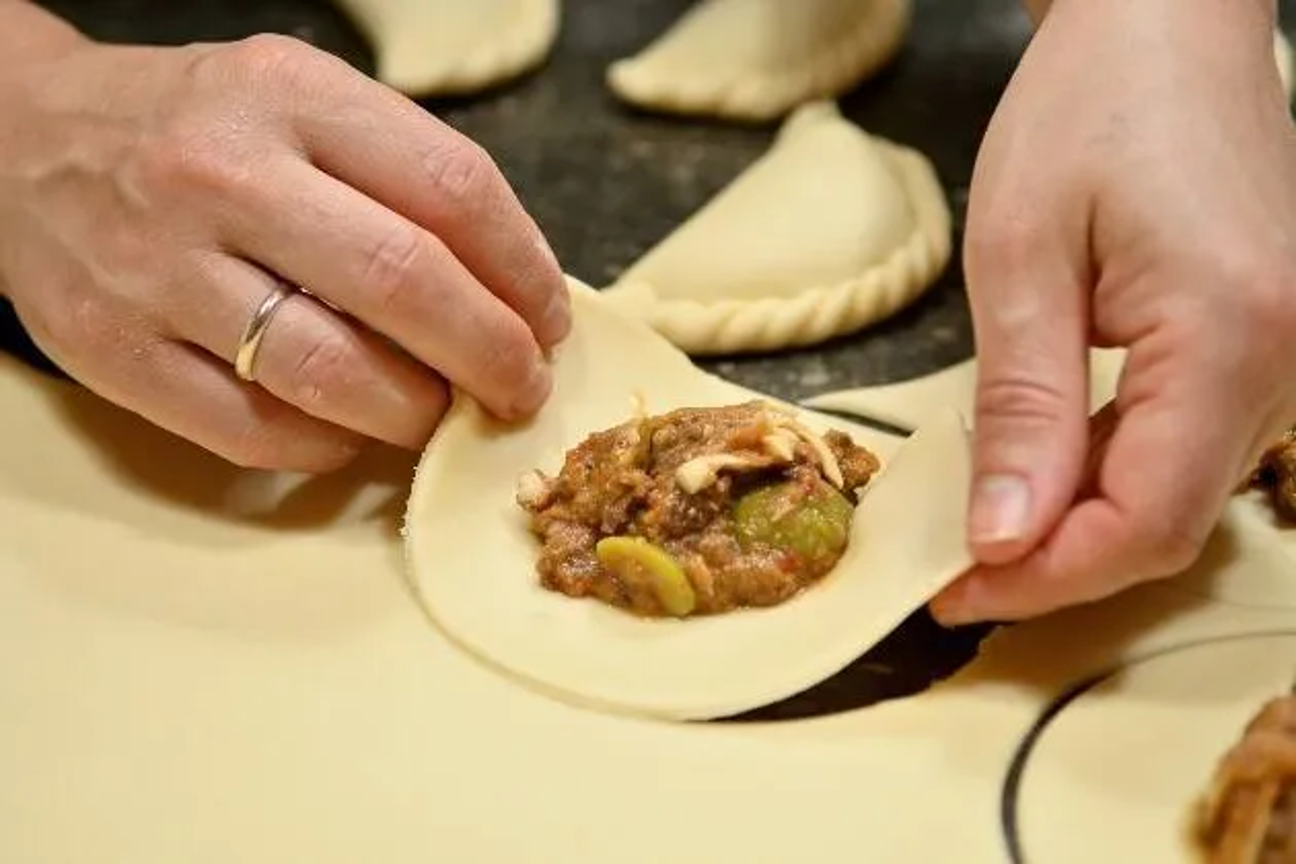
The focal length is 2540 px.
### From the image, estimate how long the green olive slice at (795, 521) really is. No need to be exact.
23mm

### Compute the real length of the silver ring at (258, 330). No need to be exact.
21mm

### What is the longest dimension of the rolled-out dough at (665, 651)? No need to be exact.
111mm

